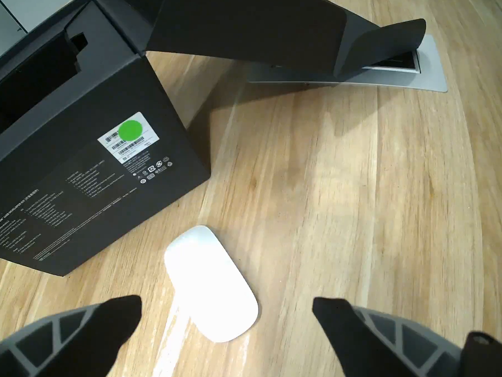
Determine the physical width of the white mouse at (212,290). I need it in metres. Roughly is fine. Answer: That'd be about 0.06 m.
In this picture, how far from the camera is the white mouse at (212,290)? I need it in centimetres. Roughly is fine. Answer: About 24 cm from the camera.
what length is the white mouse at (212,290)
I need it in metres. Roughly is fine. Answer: 0.11 m or so.
